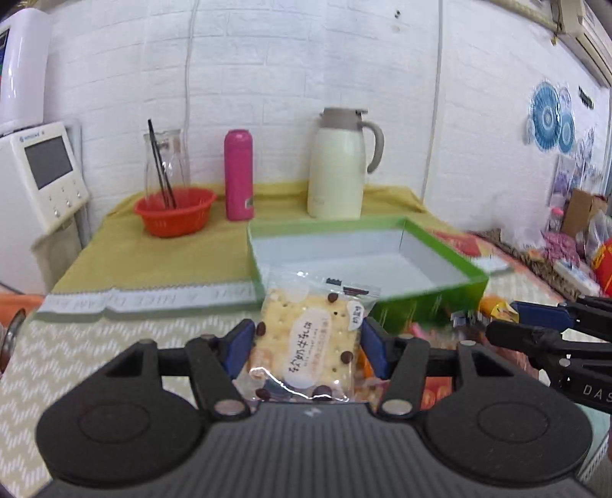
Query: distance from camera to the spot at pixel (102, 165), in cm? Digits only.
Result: 53.3
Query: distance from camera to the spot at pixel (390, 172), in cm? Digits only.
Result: 77.0
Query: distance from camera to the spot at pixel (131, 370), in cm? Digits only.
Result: 7.4
